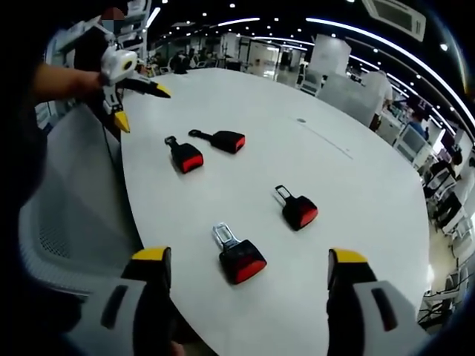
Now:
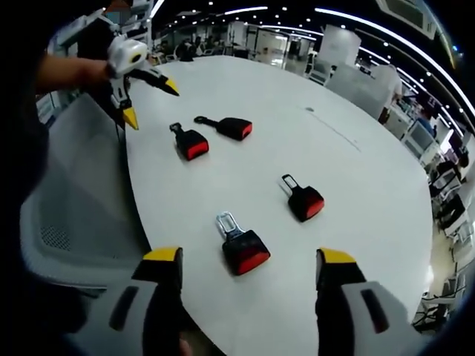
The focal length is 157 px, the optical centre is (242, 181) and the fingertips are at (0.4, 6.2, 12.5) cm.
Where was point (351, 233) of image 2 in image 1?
[345, 238]
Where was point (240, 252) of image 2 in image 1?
[237, 261]
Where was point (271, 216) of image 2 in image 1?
[266, 226]
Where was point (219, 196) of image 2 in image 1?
[214, 208]
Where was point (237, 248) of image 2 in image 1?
[233, 258]
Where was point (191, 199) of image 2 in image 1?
[187, 211]
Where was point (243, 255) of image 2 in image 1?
[240, 264]
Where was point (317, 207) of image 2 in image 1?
[311, 215]
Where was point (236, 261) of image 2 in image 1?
[233, 270]
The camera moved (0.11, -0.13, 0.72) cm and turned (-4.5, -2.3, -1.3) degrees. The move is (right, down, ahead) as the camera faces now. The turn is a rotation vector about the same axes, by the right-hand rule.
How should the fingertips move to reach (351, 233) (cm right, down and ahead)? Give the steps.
In image 1: (345, 238)
Lens distortion: too large to triangulate
Depth ≈ 21.9 cm
Right of the camera ≈ 19.3 cm
Down from the camera ≈ 9.1 cm
From the fingertips = (right, down, depth) − fingertips = (19.3, 9.1, 21.9) − (0.4, 6.2, 12.5) = (18.9, 2.9, 9.4) cm
Between the fingers? no
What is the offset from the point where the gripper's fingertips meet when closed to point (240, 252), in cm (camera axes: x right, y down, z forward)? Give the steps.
In image 1: (237, 261)
Lens distortion: small
Without the rotation = (237, 261) rotated by (4.5, 2.3, 1.3) degrees = (242, 246)
Shift in y = 246 − 252 = -6 px, too small to triangulate
Depth ≈ 17.4 cm
Right of the camera ≈ -0.2 cm
Down from the camera ≈ 8.4 cm
From the fingertips = (right, down, depth) − fingertips = (-0.2, 8.4, 17.4) − (0.4, 6.2, 12.5) = (-0.6, 2.2, 4.9) cm
Between the fingers? no
